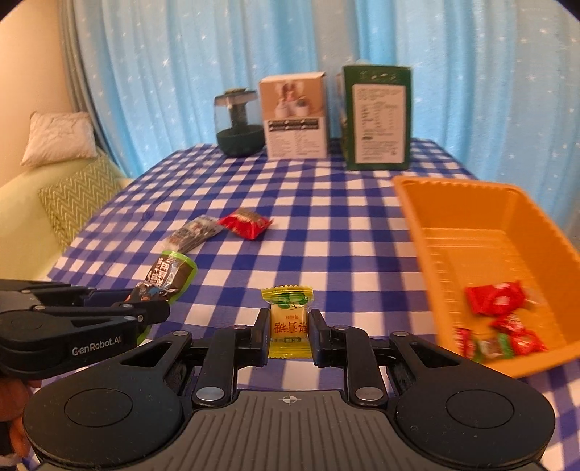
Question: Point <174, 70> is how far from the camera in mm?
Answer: Around 814mm

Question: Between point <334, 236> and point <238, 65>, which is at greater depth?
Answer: Point <238, 65>

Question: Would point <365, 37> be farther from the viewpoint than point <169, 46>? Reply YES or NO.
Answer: NO

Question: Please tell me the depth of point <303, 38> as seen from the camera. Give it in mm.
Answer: Around 667mm

